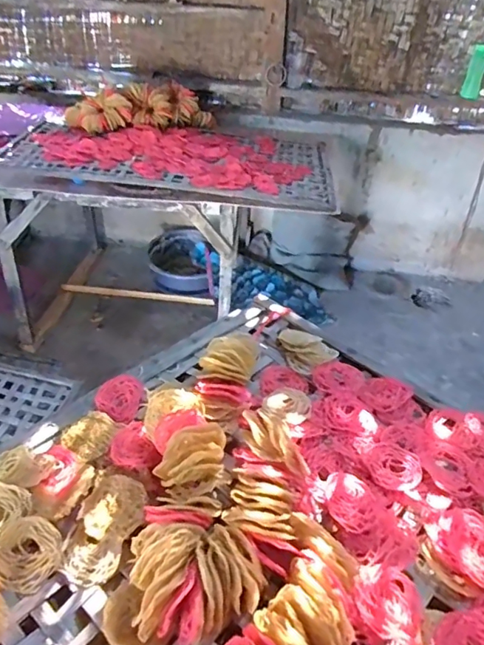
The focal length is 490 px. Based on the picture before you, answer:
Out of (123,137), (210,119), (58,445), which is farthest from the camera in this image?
(210,119)

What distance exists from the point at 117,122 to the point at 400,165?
3.813 feet

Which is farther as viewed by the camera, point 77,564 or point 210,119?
point 210,119

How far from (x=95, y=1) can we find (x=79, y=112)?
1.364 feet

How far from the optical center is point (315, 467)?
598mm

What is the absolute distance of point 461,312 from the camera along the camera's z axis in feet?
7.140

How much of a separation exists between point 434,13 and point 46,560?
1.987 metres

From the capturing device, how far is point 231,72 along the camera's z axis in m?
1.858

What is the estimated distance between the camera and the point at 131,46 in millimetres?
1796

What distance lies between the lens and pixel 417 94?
6.243 feet

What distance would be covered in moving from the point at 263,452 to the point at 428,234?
195.2 centimetres

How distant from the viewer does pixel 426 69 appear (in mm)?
1831

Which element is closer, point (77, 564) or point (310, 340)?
point (77, 564)

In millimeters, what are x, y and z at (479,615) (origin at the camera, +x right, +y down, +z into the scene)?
(223, 273, 486)

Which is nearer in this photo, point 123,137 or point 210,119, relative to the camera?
point 123,137

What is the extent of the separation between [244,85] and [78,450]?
5.602 ft

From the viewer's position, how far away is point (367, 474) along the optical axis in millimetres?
595

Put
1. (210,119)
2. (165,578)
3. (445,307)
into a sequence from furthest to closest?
(445,307) > (210,119) > (165,578)

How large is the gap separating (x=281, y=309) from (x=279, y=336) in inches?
2.25

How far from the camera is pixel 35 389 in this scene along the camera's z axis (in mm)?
1382

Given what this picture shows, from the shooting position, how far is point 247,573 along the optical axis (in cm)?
45.6

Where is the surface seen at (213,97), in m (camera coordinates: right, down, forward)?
(-0.112, -0.896, 1.911)

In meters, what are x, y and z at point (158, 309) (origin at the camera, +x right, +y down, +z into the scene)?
(-0.346, -0.055, 2.043)
